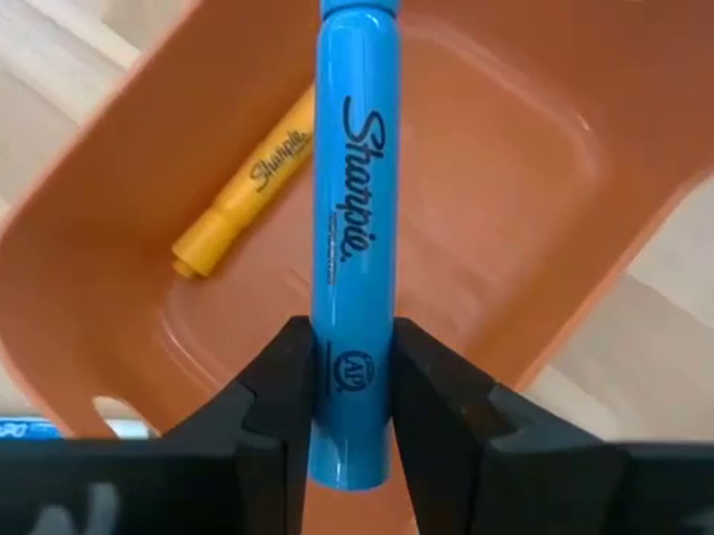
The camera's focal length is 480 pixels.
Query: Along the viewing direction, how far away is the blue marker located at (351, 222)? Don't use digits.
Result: Ten centimetres.
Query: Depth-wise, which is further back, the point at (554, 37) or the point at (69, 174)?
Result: The point at (554, 37).
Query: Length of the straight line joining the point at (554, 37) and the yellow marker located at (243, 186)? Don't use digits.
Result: Thirteen centimetres.
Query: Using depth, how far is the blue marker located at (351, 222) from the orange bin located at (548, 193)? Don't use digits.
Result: Thirteen centimetres.
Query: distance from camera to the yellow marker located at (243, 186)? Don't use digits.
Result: Nineteen centimetres.
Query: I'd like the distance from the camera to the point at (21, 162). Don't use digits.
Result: Twenty-one centimetres.
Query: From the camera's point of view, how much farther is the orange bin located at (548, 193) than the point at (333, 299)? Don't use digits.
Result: Ten centimetres.
